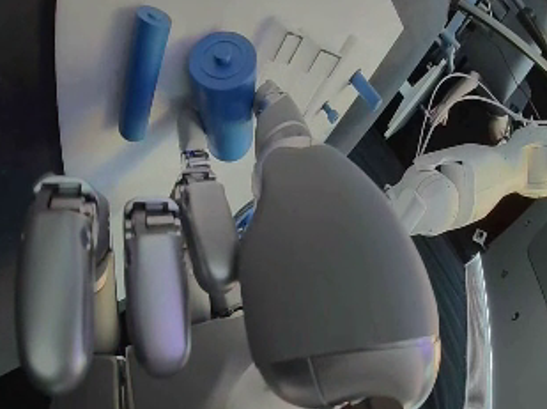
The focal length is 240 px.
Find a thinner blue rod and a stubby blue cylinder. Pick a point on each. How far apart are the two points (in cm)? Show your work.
Thinner blue rod: at (142, 69), depth: about 8.2 cm
Stubby blue cylinder: at (223, 87), depth: about 10.3 cm
Offset across the image: about 3.0 cm
Depth offset = 10.3 - 8.2 = 2.1 cm
Straight-line distance = sqrt(offset across the image^2 + depth offset^2) = sqrt(3.0^2 + 2.1^2) = 3.7 cm
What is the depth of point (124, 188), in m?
0.15
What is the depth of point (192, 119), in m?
0.13
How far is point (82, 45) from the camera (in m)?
0.07
